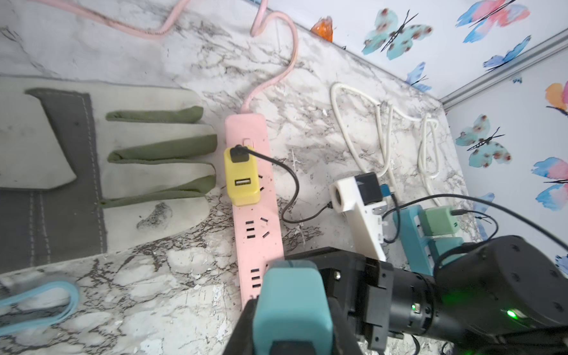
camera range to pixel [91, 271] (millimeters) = 163
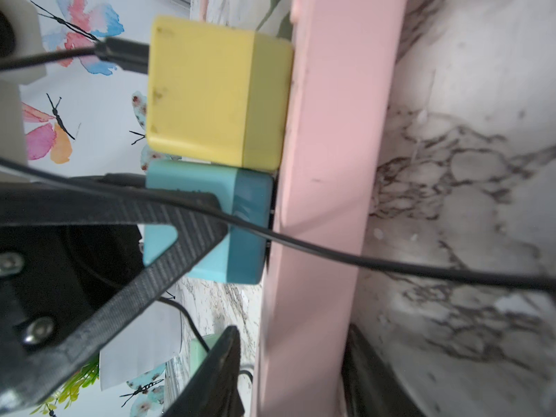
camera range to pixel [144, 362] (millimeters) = 396
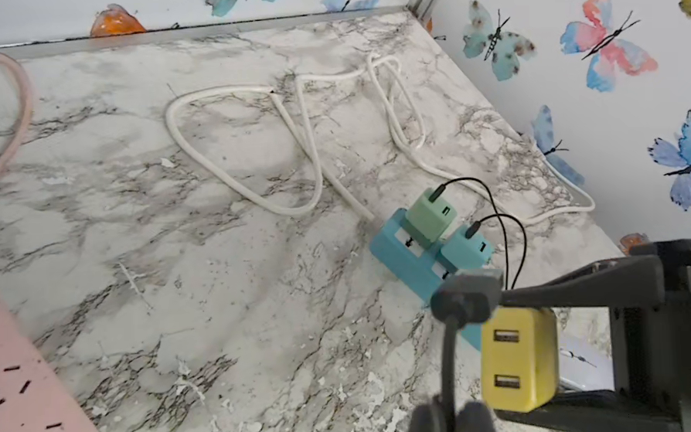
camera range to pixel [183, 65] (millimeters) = 595
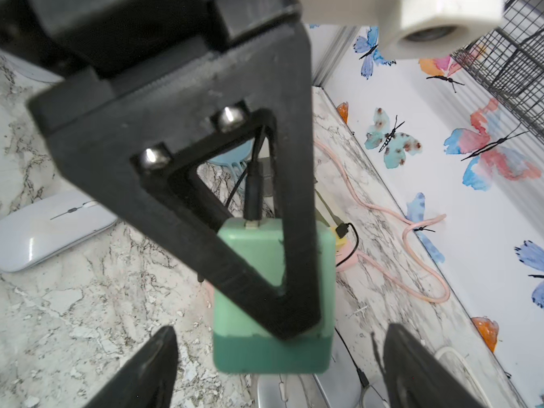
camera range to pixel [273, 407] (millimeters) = 299
